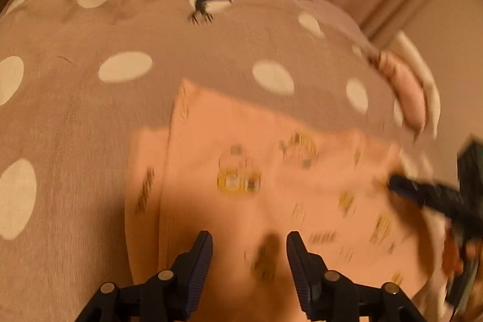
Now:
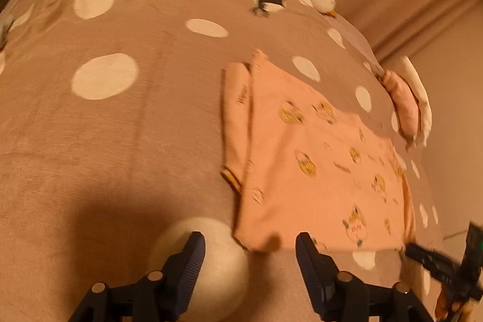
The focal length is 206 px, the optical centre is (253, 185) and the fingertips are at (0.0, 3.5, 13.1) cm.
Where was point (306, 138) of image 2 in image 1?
[261, 215]
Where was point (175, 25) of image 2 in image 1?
[85, 78]
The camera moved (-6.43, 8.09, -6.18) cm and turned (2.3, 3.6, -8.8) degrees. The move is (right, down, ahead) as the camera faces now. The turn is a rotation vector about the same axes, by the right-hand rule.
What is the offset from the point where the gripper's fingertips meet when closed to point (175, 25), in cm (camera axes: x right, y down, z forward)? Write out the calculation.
Match in image 1: (85, 78)
Lens distortion: too large to triangulate
Depth by eye ≈ 19.1 cm
Right of the camera ≈ -10.1 cm
Down from the camera ≈ -20.6 cm
From the fingertips = (right, down, depth) − fingertips = (-10.1, -20.6, 19.1) − (0.0, 3.5, 13.1) = (-10.1, -24.1, 6.0) cm
Between the fingers? no
